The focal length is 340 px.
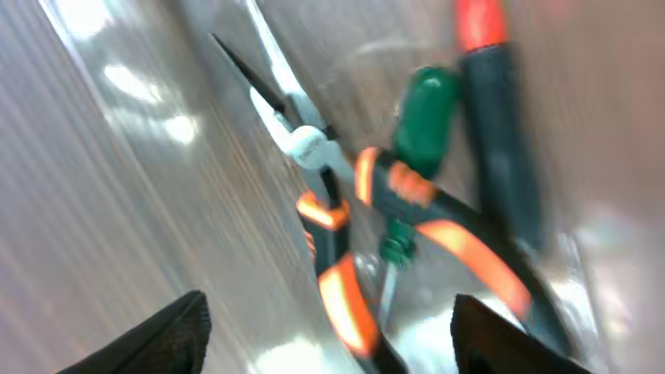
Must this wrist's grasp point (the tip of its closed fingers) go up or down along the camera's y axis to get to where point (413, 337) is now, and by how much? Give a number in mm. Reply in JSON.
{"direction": "down", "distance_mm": 35}

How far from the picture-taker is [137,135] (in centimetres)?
14.6

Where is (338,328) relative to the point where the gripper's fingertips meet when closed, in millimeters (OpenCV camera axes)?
(4, 21, 36)

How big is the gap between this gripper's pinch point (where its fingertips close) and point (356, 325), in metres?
0.04

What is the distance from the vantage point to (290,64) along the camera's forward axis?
131mm

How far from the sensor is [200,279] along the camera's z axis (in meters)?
0.16

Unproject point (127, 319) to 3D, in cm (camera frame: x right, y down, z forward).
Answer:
(-10.4, 6.9, 17.3)

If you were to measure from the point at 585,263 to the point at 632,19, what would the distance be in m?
0.09

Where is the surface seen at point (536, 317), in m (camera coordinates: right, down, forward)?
(0.062, 0.039, 0.099)

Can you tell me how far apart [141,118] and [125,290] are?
0.09m

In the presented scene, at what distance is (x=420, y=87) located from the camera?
0.373ft

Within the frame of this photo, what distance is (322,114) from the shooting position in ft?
0.44

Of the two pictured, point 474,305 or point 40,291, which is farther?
point 40,291

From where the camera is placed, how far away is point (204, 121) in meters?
0.14

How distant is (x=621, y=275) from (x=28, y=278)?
278mm

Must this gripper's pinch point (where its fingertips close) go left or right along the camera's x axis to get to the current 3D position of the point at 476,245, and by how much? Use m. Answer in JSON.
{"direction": "right", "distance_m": 0.045}

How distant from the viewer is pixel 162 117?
143 millimetres

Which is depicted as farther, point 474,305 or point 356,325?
point 356,325

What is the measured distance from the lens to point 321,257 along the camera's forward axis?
0.423ft

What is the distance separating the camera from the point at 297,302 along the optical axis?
15.8 centimetres

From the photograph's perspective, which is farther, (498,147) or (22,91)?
(22,91)

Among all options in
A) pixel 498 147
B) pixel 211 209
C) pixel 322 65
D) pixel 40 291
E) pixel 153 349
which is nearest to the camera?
pixel 153 349

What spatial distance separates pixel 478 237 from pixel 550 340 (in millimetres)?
37

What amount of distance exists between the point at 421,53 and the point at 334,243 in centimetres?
7.8

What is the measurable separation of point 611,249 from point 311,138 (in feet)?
0.42

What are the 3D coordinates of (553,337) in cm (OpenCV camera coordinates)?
(6.8, 4.6, 10.1)

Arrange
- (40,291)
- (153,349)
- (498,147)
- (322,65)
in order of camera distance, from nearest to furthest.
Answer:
(153,349) → (498,147) → (322,65) → (40,291)
